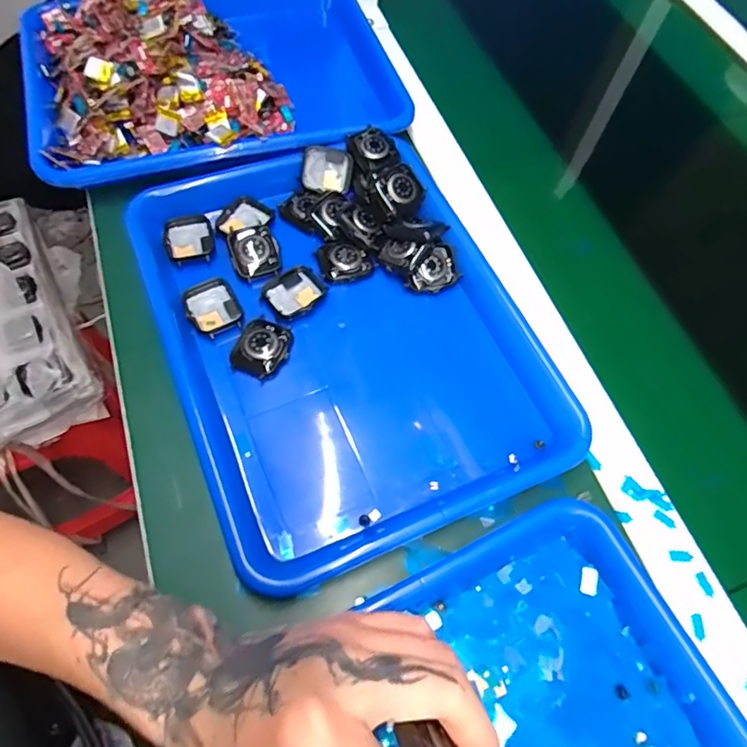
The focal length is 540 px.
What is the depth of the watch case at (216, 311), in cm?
41.8
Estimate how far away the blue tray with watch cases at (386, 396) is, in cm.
41.4
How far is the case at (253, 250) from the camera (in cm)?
43.7
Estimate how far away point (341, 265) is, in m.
0.436
